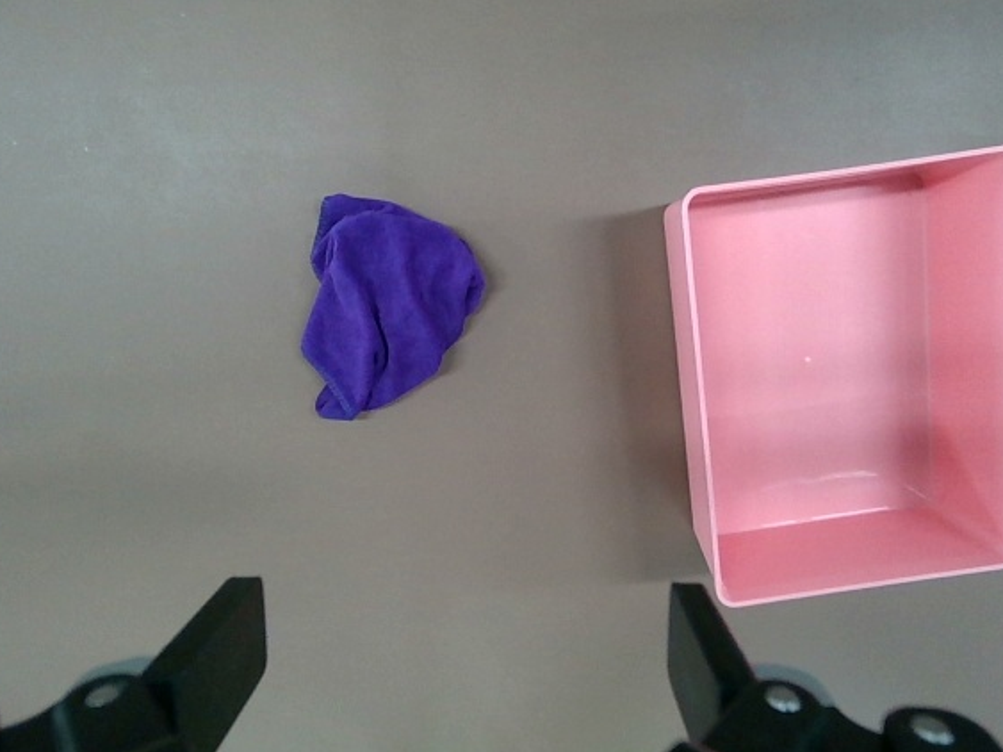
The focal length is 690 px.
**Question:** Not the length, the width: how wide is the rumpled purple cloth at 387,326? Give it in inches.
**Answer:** 4.9

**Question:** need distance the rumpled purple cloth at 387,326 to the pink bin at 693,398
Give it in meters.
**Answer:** 0.252

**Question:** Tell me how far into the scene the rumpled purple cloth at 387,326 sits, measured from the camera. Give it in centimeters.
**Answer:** 56.1

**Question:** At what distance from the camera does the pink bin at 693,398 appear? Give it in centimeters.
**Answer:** 54.5

